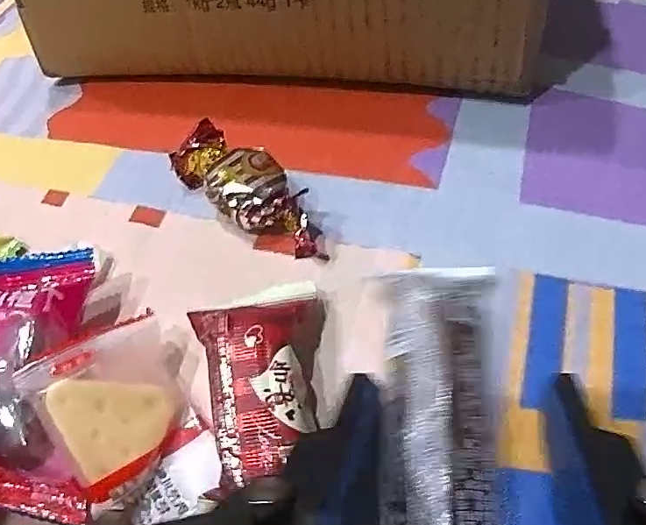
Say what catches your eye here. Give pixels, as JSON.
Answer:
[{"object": "long dark-and-clear wrapped bar", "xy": [441, 413]}]

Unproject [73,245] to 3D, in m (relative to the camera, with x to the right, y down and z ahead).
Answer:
(-0.091, -0.005, 0.180)

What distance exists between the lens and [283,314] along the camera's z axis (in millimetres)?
133

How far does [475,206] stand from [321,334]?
6.2 cm

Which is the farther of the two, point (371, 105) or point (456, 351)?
point (371, 105)

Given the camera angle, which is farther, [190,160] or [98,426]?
[190,160]

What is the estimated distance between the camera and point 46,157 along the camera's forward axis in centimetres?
21.3

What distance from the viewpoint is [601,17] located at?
215 millimetres

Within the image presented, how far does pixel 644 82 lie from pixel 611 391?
0.139 meters

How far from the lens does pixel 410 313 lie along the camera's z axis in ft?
0.434

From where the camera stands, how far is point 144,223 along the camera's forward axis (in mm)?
179

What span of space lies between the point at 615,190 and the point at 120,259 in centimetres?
16.4

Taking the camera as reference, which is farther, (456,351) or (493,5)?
(493,5)

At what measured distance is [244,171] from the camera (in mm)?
160

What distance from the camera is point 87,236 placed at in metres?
0.180

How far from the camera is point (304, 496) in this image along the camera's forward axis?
0.084 meters

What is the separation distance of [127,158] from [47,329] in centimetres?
8.8

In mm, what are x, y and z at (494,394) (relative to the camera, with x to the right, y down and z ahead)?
(41, 33, 126)
